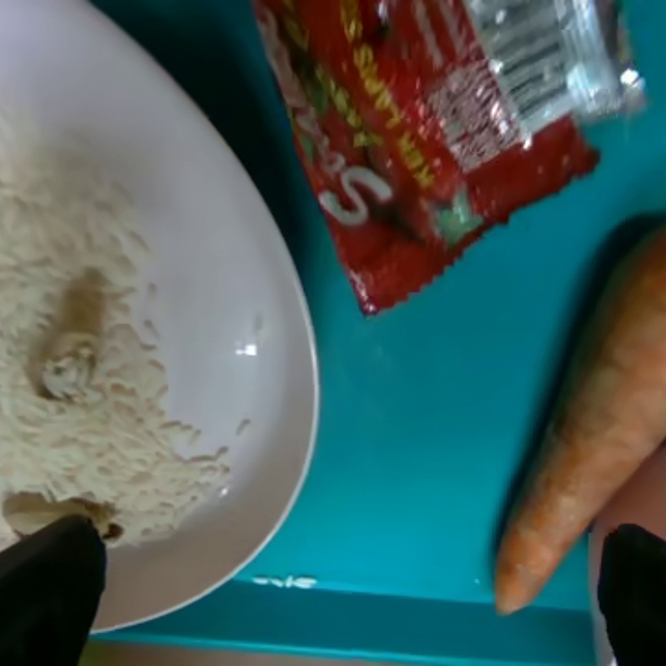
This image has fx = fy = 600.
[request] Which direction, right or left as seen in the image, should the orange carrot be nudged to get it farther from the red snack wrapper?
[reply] right
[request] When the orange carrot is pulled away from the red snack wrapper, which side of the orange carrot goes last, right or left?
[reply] left
